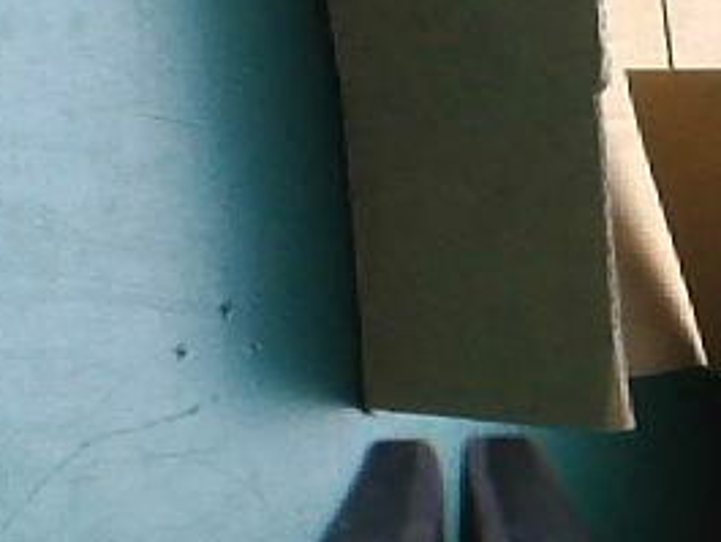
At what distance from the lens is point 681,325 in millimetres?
349

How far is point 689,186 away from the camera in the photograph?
313 millimetres

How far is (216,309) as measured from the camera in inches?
11.93

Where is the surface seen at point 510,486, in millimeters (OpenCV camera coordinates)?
(12, 17, 106)

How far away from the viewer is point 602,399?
0.22m

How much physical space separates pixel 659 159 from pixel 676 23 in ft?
0.15

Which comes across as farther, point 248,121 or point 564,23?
point 248,121

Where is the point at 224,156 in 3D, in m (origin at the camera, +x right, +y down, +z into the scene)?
(-0.031, -0.026, 0.305)

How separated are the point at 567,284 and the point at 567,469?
0.397 ft

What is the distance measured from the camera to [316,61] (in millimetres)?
315

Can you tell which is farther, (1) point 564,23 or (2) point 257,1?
(2) point 257,1

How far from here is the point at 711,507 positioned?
35.3cm

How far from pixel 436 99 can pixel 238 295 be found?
70 millimetres

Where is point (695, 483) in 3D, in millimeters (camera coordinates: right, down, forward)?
(88, 56, 352)

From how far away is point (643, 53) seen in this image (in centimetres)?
33.9

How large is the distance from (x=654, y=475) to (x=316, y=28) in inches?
5.64

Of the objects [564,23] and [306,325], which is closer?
[564,23]

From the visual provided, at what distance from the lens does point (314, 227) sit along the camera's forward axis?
0.31m

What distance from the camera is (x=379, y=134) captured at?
29.3 centimetres

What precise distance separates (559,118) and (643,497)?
0.15 metres

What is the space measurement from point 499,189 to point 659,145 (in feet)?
0.28
